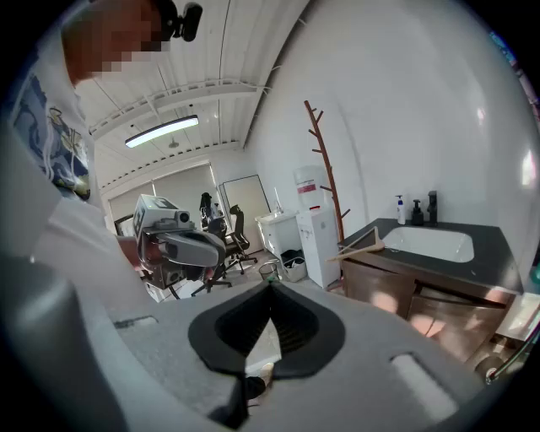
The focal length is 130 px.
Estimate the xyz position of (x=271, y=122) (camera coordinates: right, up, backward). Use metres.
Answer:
(0.017, 1.452, -1.771)

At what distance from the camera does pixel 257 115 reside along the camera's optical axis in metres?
2.09

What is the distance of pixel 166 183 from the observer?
2854 mm

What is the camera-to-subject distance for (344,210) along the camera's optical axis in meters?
1.08

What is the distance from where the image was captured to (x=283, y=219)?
5.949 ft

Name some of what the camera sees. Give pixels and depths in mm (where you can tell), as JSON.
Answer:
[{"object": "rack", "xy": [326, 164], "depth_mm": 816}, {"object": "hanger", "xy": [360, 245]}]

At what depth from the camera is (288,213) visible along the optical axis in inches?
79.86

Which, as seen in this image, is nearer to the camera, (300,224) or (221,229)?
(300,224)

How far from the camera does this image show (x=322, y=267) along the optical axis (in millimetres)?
1218

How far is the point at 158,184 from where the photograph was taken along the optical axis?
2.78 meters

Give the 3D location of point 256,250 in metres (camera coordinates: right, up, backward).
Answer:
(-0.310, -0.838, -2.907)

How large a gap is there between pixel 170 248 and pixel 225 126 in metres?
3.14

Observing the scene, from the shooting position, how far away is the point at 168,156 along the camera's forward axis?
2.61 metres

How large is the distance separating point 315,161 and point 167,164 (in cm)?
356.0

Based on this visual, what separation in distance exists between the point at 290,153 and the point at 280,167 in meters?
0.39

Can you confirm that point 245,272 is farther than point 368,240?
Yes

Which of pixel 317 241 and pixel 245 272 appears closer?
pixel 317 241

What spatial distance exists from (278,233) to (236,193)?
5.206ft
